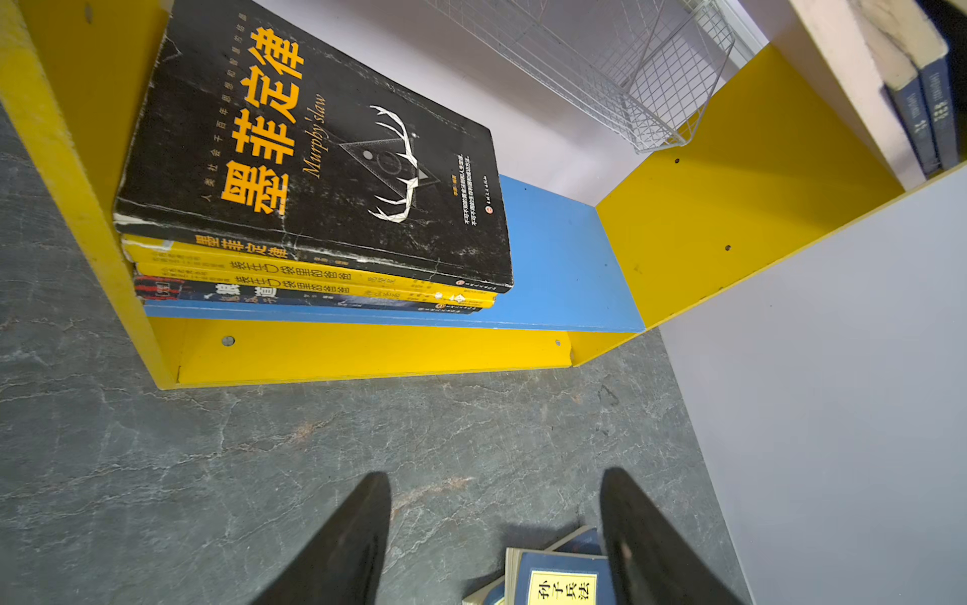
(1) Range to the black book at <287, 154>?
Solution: The range from the camera to the black book at <287, 154> is 7.5 inches.
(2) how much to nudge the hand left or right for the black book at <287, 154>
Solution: The left/right displacement of the black book at <287, 154> relative to the tool tip is 4.4 inches to the left.
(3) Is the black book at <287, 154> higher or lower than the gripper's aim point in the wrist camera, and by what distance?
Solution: Looking through the wrist camera, the vertical separation between the gripper's forward line and the black book at <287, 154> is 2.7 inches up.
